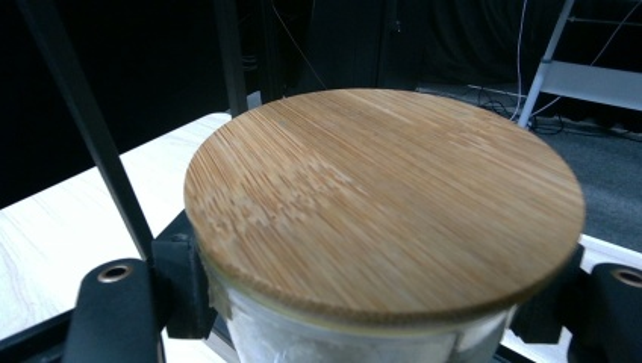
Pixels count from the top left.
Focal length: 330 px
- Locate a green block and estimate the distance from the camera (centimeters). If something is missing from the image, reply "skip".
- skip
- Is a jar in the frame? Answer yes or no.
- yes
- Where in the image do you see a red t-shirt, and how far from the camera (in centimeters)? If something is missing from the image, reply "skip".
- skip
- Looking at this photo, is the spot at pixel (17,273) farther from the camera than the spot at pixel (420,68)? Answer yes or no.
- no
